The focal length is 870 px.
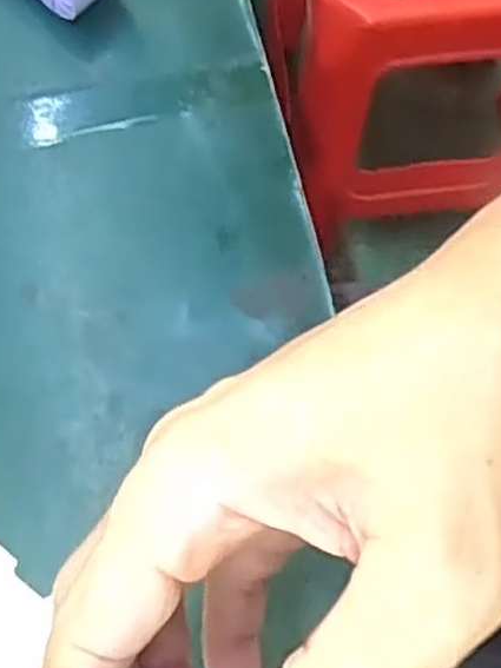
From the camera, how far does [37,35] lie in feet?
1.391

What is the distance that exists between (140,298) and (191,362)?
0.123 feet

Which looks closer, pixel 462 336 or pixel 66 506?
pixel 462 336

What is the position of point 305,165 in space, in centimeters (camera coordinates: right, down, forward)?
(7.0, -21.3, 109.2)

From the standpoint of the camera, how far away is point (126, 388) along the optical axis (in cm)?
36.4

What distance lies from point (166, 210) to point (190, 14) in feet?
0.359

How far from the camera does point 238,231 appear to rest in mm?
384

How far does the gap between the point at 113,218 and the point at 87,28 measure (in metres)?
0.108

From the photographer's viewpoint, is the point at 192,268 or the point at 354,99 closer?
the point at 192,268

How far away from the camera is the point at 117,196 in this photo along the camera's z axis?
39.2cm

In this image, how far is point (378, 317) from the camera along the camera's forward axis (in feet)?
0.605

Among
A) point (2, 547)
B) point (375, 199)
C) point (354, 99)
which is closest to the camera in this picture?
point (2, 547)

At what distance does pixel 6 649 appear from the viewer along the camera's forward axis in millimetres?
332

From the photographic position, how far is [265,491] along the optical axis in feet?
0.564

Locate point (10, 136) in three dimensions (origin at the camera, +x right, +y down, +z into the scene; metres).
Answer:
(-0.114, -0.094, 0.406)

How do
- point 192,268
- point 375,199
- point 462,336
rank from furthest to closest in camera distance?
point 375,199 → point 192,268 → point 462,336

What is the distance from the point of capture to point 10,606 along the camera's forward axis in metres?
0.337

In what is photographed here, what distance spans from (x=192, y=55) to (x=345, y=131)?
606 mm

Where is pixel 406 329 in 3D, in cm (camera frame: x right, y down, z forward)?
(3.2, -0.1, 17.8)

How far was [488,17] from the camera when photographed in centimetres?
80.8

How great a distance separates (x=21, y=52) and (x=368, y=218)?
76.6 cm

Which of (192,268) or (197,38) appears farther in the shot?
(197,38)

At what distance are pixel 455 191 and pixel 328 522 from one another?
3.060 feet
